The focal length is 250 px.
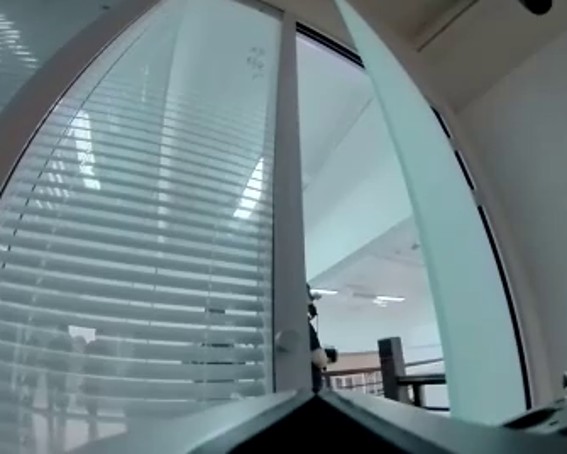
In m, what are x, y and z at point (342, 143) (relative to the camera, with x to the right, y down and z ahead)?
(0.708, -1.047, 3.059)

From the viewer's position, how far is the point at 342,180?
2.895 metres

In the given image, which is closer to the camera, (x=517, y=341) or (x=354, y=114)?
(x=517, y=341)

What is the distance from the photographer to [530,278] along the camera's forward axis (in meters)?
0.832

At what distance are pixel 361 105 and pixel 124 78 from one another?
277.6 cm

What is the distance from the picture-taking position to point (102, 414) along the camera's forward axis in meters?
0.209

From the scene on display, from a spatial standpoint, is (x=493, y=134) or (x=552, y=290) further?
(x=493, y=134)

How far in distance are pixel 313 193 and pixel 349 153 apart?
0.758m

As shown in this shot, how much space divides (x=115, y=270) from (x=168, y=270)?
6.5 cm

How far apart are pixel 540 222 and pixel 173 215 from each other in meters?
1.420

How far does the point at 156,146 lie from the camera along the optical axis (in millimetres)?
396

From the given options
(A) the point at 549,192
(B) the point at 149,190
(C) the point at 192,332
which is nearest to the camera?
(C) the point at 192,332

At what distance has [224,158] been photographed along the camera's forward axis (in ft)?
1.439

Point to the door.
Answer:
(430,236)

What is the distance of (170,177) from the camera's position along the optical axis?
38.1 cm

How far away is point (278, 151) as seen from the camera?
0.490m

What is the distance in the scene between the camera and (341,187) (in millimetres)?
2904

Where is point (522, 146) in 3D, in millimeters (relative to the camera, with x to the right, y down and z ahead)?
(1209, -469, 982)
